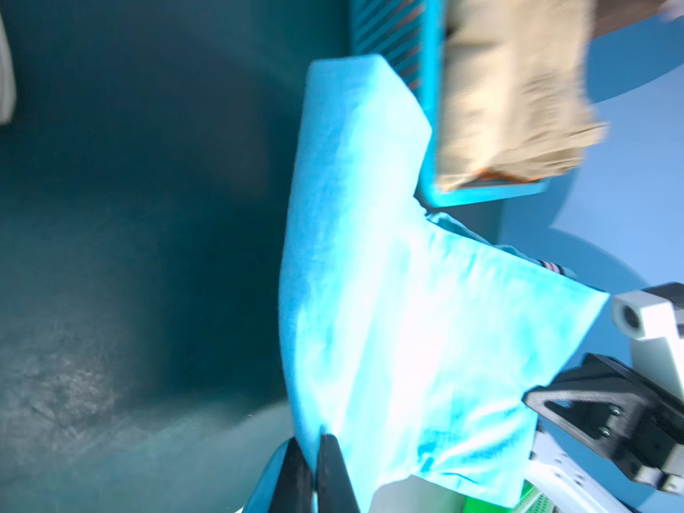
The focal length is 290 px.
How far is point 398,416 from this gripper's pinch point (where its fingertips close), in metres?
0.178

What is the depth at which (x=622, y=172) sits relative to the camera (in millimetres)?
553

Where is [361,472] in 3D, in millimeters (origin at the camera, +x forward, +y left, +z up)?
(147, -9, -105)

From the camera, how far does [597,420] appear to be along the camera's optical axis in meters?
0.273

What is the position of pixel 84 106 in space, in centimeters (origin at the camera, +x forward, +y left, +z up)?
(14.7, 14.0, 7.6)

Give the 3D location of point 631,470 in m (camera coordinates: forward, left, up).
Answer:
(0.254, -0.241, -0.167)

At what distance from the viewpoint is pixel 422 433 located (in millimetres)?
270

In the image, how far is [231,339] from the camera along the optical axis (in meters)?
0.231

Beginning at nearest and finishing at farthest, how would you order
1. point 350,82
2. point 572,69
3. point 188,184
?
point 350,82, point 188,184, point 572,69

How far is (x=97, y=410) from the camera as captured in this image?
171 millimetres

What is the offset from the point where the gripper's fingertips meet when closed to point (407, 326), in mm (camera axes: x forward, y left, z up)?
(128, -56, 2)

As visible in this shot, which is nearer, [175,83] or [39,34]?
[39,34]

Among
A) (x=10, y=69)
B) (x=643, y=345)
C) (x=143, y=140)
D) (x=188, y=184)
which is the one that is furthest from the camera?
(x=643, y=345)

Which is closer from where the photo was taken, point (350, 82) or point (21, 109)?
point (350, 82)

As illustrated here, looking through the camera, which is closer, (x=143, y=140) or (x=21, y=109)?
(x=21, y=109)

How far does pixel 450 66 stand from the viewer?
0.759ft

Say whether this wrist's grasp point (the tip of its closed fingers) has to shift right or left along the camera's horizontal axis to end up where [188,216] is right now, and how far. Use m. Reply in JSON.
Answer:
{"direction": "left", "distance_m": 0.100}

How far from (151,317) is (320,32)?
0.817ft

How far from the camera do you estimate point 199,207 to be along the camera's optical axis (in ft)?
0.647

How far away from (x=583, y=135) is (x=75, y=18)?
1.392ft

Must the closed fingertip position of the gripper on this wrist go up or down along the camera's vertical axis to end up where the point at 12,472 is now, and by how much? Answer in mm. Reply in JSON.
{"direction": "down", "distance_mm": 63}

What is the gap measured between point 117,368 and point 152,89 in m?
0.167

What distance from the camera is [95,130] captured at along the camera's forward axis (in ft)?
0.498

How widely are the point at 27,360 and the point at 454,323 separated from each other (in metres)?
0.294

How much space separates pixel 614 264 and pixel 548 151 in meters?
0.418

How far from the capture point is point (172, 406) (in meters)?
0.204
